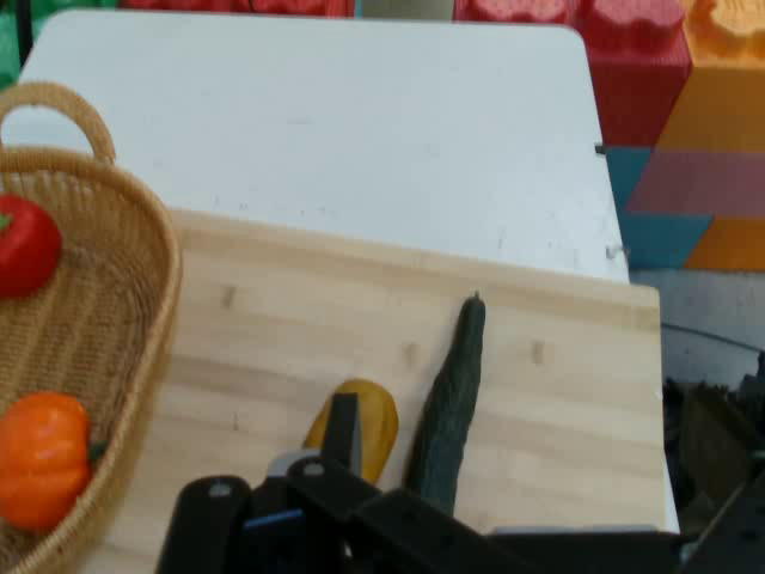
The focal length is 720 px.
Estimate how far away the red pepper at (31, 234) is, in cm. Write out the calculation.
Actual span ≈ 6.8 cm
Edge pixels: (31, 202), (31, 293)
Apparent span = 293 - 202 = 91 px
Depth = focal length · actual span / apparent span = 720 · 6.8 / 91 = 53.8 cm
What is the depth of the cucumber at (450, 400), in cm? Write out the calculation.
Actual span ≈ 3.2 cm
Edge pixels: (429, 396), (475, 406)
Apparent span = √((475 - 429)² + (406 - 396)²) = 47 px
Depth = focal length · actual span / apparent span = 720 · 3.2 / 47 = 49.0 cm
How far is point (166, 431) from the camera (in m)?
0.511
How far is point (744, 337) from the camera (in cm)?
121.8
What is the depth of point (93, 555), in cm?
46.3
